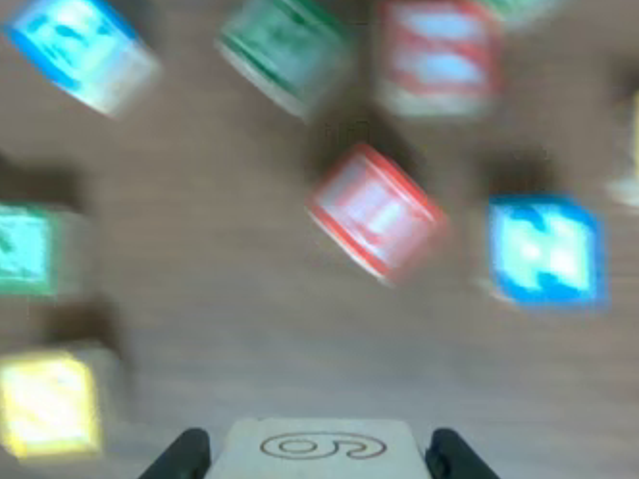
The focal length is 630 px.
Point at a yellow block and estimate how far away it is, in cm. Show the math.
Position in the image: (45, 397)
Endpoints: (40, 351), (50, 456)
Apparent size = sqrt((50 - 40)**2 + (456 - 351)**2) = 105 px
Physical size ~ 3.5 cm
Distance from the camera = focal length * physical size / apparent size = 630 * 3.5 / 105 = 21.0 cm
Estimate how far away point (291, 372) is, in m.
0.235
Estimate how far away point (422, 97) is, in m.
0.208
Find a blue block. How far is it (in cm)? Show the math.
Position in the image: (545, 241)
Endpoints: (489, 251), (601, 251)
Apparent size = 601 - 489 = 112 px
Physical size ~ 3.5 cm
Distance from the camera = focal length * physical size / apparent size = 630 * 3.5 / 112 = 19.7 cm
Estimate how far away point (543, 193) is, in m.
0.233
